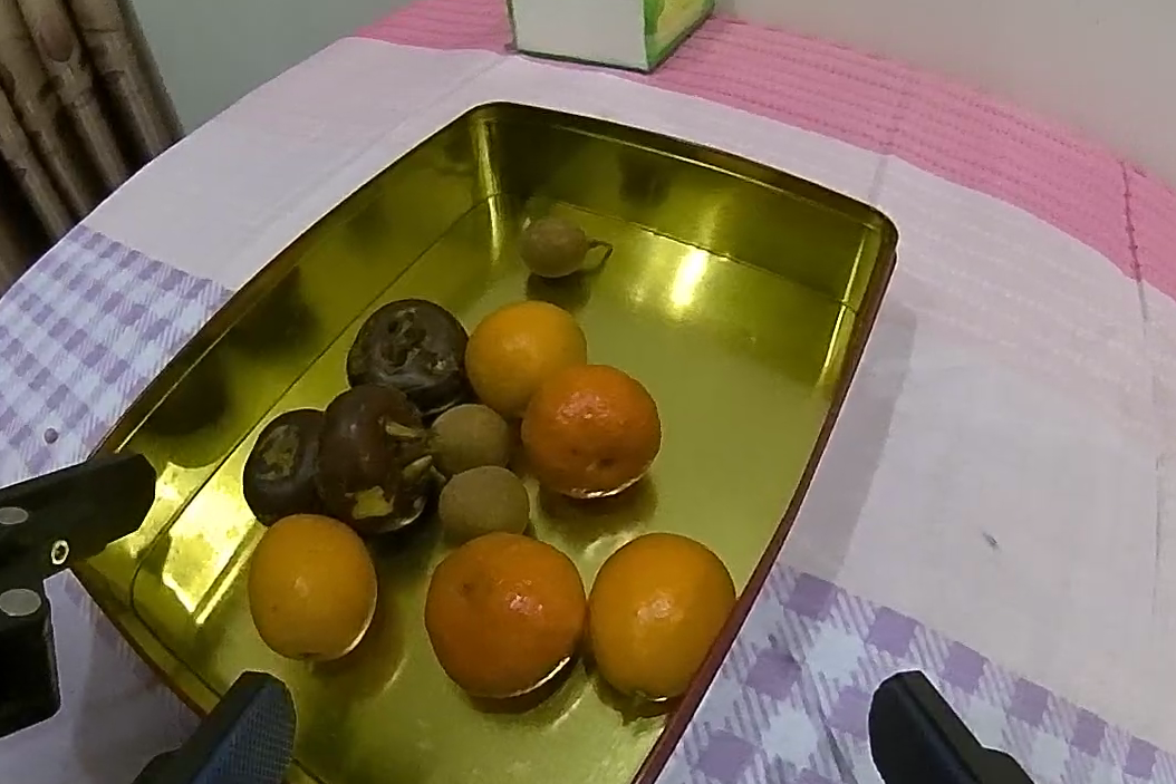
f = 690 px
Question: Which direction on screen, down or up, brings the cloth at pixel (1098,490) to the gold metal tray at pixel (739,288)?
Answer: Up.

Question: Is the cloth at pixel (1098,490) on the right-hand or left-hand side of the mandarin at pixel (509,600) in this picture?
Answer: Right.

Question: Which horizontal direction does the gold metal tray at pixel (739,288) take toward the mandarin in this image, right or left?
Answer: Left.

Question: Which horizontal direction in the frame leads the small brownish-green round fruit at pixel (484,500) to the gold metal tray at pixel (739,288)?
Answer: Right.

